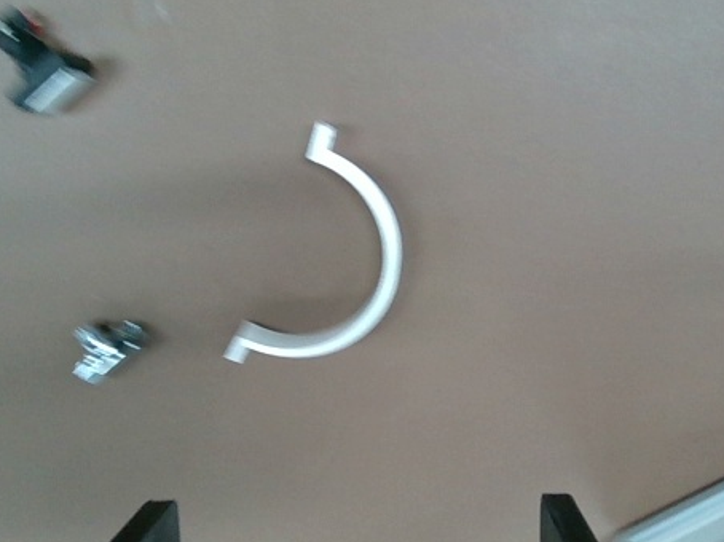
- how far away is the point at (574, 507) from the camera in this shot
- 13.7 centimetres
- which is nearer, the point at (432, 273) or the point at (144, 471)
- the point at (432, 273)
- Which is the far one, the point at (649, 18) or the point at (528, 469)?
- the point at (528, 469)
